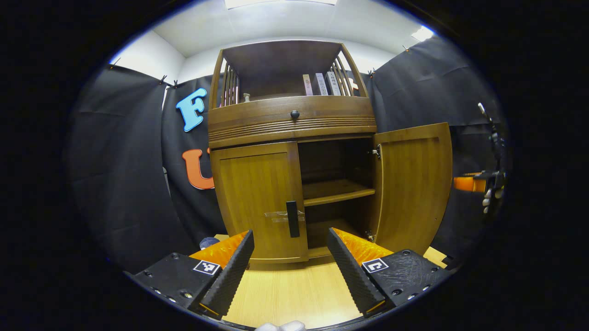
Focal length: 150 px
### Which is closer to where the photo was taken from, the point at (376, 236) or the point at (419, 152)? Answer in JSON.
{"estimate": "point at (419, 152)"}

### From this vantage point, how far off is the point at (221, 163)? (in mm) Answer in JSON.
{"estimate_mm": 397}

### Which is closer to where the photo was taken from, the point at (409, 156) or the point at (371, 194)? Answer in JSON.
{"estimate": "point at (409, 156)"}

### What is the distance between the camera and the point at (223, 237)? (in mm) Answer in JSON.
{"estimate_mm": 769}

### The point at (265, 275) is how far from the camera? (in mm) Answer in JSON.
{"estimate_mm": 464}

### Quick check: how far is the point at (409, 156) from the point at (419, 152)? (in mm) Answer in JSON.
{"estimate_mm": 38}

